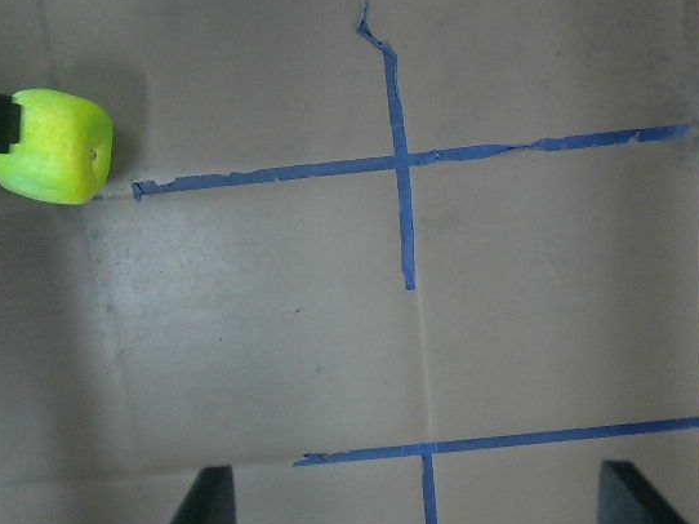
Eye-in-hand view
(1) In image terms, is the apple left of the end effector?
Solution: Yes
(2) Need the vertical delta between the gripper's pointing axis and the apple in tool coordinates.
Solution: Up 100 mm
